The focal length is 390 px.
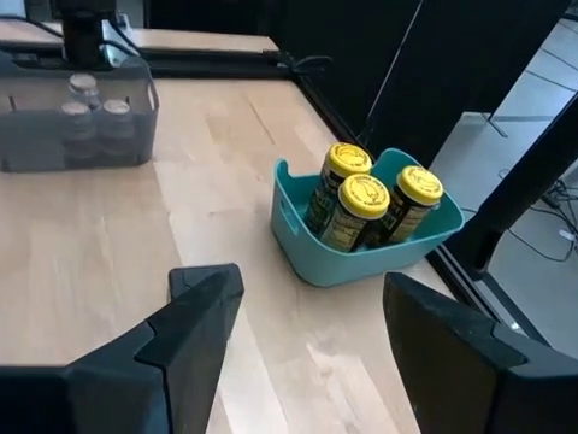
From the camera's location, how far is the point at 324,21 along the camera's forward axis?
4.472 ft

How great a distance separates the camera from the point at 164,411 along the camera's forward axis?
0.190 feet

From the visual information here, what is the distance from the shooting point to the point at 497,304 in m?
1.696

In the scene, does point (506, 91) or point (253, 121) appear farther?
point (506, 91)

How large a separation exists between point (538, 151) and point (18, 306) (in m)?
1.576

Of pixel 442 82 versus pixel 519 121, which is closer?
pixel 442 82

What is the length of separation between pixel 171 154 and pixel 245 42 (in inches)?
15.98

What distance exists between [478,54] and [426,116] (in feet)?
1.064

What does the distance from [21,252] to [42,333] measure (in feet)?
0.304

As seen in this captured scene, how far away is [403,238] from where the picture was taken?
46.3cm

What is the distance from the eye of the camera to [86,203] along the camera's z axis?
16.66 inches

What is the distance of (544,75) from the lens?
3779mm

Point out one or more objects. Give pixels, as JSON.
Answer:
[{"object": "teal tray", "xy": [365, 246]}]

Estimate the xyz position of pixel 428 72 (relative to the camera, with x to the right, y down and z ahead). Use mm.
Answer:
(589, -613, 1687)

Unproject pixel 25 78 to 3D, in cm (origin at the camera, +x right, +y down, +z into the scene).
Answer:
(-33.7, -17.6, 47.8)

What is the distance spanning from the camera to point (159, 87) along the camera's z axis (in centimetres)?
62.3

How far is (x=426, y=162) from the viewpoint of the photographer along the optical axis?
7.166ft
